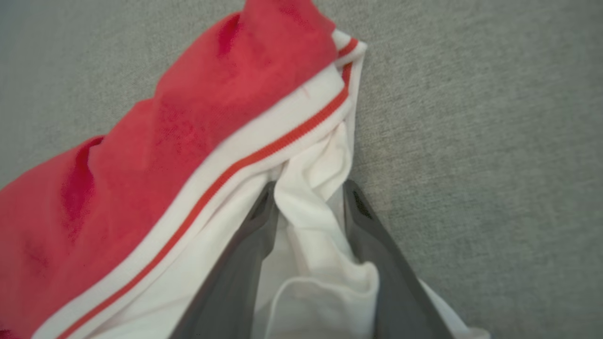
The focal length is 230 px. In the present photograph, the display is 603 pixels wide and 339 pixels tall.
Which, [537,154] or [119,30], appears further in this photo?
[119,30]

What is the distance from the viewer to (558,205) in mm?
74

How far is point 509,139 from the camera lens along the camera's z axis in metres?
0.08

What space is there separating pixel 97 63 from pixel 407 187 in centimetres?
19.6

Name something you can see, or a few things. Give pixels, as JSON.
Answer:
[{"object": "garment", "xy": [188, 141]}]

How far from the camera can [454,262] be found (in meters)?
0.08

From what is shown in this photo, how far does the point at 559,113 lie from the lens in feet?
0.25

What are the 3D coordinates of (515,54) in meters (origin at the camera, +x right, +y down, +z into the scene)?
(0.079, -0.042, 0.082)

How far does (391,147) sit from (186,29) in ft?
0.41

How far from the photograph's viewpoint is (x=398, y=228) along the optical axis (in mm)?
87

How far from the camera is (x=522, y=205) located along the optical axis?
77 millimetres

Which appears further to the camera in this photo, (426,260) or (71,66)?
(71,66)

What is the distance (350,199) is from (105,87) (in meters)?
0.16

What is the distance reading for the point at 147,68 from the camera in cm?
13.1

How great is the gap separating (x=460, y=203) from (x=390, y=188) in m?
0.03

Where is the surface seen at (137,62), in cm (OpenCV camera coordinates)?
(-9.6, -6.2, 13.4)

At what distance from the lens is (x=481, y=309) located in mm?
79

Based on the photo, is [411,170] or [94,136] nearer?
[411,170]
